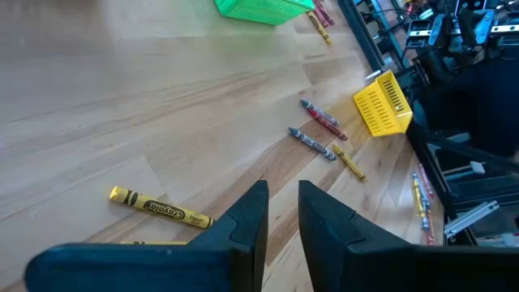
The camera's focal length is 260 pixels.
If the robot finishes with the red crayon at (321,120) and moves on to the yellow crayon at (123,195), is its sideways motion in the image to the left or right?

left

Suppose you trimmed away the right half of the picture. Would most of the yellow crayon at (123,195) remain?

yes

